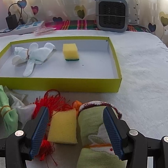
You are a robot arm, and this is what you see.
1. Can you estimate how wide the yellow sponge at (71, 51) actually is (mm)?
It measures about 31 millimetres.
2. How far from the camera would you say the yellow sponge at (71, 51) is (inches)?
The camera is 9.8 inches from the yellow sponge at (71, 51).
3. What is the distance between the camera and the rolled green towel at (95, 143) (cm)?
Around 10.9 centimetres.
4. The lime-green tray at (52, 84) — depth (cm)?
Approximately 19.5 centimetres.
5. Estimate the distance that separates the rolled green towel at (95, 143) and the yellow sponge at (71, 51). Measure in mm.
Best guess: 186 millimetres.
